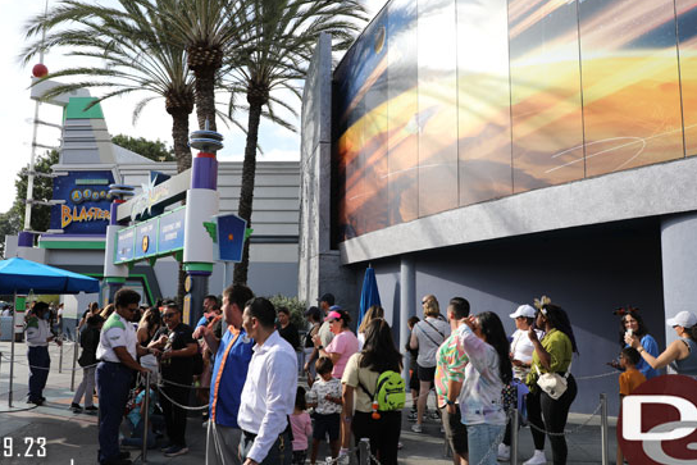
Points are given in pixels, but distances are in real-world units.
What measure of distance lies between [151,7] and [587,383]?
14.0 metres

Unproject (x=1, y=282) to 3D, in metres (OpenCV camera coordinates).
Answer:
(-5.86, 0.85, 9.24)

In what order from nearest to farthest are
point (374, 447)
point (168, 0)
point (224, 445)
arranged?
point (224, 445)
point (374, 447)
point (168, 0)

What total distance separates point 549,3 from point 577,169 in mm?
3006

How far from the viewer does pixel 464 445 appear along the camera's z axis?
505 cm

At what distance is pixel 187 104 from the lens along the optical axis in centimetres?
1796

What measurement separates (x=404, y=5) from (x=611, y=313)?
8671mm

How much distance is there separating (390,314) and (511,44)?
7.08m

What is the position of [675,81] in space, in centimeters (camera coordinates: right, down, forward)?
(441, -203, 744)

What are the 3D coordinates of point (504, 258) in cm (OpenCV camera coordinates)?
(322, 53, 1133)

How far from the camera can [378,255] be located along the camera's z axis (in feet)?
45.9

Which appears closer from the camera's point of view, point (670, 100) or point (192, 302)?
point (670, 100)

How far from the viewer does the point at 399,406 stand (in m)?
4.77

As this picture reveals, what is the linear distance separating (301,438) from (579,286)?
22.9 ft

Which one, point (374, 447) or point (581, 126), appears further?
point (581, 126)

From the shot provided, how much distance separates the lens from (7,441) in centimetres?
719

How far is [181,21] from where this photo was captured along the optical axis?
14.7 meters

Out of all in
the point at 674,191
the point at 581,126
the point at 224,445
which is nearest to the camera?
the point at 224,445

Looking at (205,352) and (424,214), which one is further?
(424,214)

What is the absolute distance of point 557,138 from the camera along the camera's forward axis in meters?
9.07

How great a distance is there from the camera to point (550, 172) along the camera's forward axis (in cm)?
916

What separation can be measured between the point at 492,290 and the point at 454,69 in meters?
4.69

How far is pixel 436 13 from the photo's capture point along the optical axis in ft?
40.3
